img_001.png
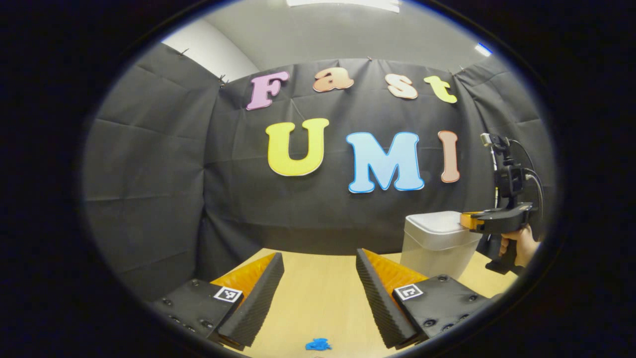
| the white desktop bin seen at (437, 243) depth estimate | 287 mm |
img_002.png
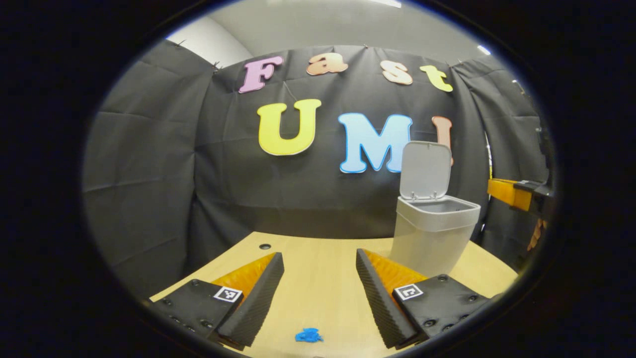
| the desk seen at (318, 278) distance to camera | 439 mm |
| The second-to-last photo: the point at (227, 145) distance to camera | 847 mm |
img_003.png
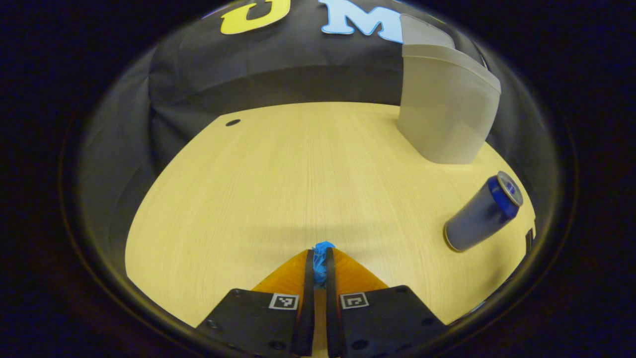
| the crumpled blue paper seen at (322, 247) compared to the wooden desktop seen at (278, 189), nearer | The crumpled blue paper |
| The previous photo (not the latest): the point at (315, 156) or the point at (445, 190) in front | The point at (445, 190) |
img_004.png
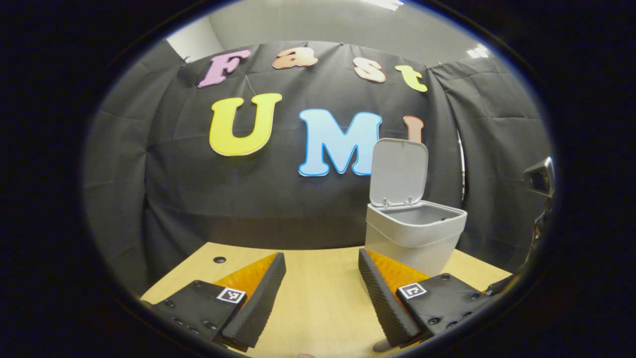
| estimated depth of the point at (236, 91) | 581 mm |
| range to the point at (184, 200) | 568 mm |
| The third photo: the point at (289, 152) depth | 306 mm |
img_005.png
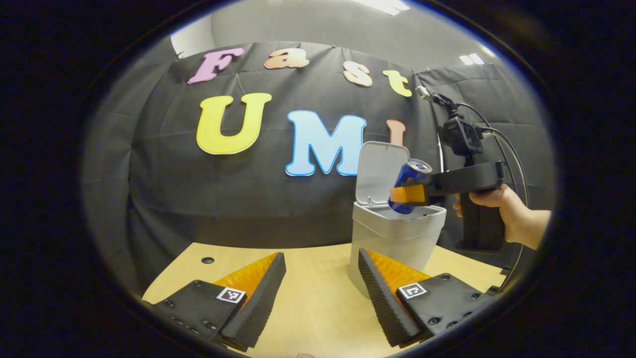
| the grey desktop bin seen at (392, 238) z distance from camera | 295 mm |
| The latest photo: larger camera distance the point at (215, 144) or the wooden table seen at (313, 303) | The point at (215, 144) |
